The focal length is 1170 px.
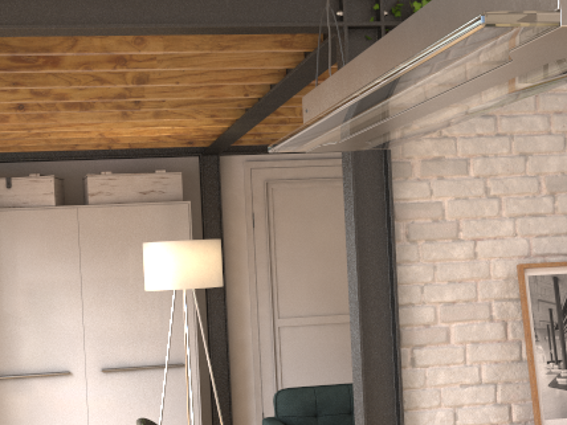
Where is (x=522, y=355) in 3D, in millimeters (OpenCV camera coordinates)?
(829, 496, 4027)

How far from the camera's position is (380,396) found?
3.89m

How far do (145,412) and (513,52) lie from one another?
22.6 feet

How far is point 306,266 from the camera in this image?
8.72 m

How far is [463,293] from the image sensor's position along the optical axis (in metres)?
3.99

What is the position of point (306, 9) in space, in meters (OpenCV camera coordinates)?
(0.08, -0.67, 3.90)

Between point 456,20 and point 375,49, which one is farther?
point 375,49

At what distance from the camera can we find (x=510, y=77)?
1.50 metres

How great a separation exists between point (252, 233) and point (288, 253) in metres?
0.31

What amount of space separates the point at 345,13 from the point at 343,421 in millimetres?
3871

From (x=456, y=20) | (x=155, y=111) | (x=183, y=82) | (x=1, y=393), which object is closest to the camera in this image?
(x=456, y=20)

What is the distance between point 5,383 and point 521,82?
21.9 ft

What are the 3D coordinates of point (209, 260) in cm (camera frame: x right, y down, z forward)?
(-42, 28, 679)

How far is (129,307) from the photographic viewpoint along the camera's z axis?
7.91 m

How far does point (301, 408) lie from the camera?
23.6ft

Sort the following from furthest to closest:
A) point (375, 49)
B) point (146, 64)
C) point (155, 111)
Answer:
point (155, 111) > point (146, 64) > point (375, 49)

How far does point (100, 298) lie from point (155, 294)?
1.21 ft

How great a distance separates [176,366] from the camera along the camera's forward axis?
312 inches

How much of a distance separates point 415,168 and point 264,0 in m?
0.75

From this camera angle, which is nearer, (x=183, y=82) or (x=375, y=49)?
(x=375, y=49)

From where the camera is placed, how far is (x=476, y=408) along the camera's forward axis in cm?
399

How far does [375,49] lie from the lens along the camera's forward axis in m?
1.87

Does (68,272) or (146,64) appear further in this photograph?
(68,272)
